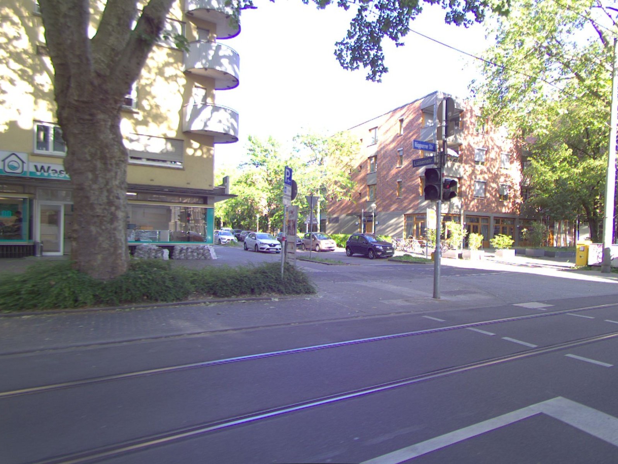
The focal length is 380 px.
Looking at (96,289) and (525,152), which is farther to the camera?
(525,152)

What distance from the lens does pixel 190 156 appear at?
1863 cm

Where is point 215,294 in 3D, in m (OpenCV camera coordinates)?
(-2.04, 1.30, 8.36)

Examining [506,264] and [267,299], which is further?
[506,264]

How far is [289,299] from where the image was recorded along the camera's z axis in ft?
27.5

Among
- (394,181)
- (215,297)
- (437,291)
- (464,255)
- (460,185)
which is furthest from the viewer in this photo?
(394,181)

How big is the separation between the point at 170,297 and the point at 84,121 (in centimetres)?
349

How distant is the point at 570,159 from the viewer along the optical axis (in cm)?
3643

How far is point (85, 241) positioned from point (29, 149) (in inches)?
462

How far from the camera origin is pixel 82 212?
23.3 ft

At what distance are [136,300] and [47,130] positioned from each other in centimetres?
1281

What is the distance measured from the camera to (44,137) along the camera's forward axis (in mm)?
17639

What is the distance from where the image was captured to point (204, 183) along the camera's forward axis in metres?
19.0

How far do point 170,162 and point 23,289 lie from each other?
12.5 metres

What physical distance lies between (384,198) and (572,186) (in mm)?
17324

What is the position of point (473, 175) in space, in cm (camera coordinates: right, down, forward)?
(1580, -517, 3614)

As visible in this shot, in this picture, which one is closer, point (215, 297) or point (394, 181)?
point (215, 297)

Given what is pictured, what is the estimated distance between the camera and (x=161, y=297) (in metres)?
7.59

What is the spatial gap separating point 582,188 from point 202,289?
40.8m

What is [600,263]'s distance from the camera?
16.6m

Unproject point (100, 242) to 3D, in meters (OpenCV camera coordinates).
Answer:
(-3.87, 0.19, 7.17)

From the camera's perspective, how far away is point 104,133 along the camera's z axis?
7.08 m

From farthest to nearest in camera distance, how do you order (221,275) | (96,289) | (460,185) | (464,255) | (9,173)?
(460,185) → (464,255) → (9,173) → (221,275) → (96,289)
